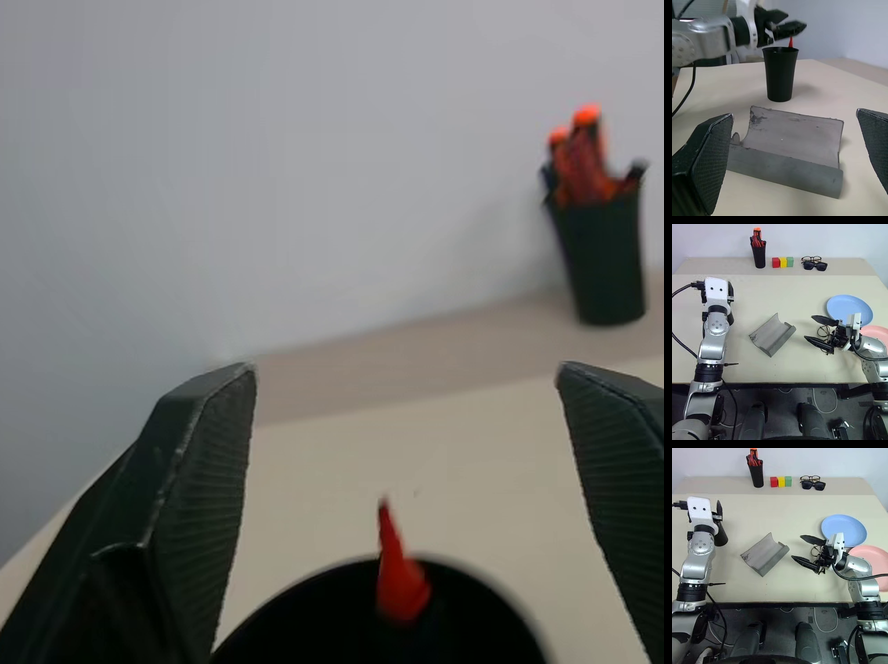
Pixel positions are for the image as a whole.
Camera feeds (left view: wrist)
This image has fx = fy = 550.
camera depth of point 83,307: 78cm
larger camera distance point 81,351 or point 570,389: point 81,351
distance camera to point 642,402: 7cm
